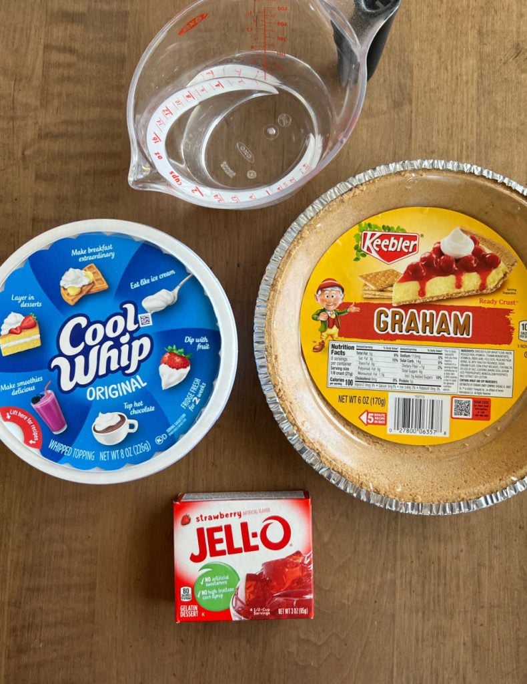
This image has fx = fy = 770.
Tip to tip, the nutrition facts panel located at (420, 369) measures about 0.116 meters.
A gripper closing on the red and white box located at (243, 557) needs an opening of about 0.084 meters.
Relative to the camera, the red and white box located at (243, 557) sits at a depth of 0.469 meters.
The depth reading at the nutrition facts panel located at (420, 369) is 0.483 meters.
